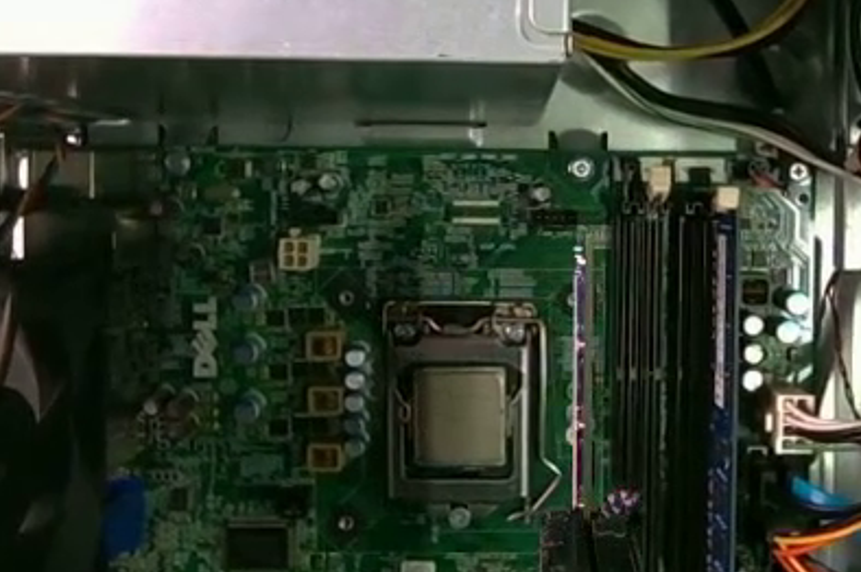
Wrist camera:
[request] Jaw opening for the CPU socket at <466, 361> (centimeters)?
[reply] 4.7
